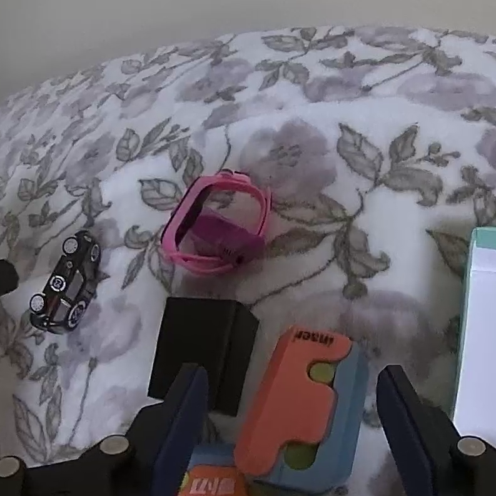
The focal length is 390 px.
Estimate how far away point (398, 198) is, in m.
0.21
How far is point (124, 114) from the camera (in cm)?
34.8
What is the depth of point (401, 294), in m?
0.18
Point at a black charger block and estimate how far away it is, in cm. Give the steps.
Position in the image: (213, 333)
Endpoints: (157, 340), (249, 362)
Apparent size = sqrt((249 - 157)^2 + (362 - 340)^2) = 95 px
True size ≈ 4.5 cm
Depth = focal length * true size / apparent size = 390 * 4.5 / 95 = 18.5 cm
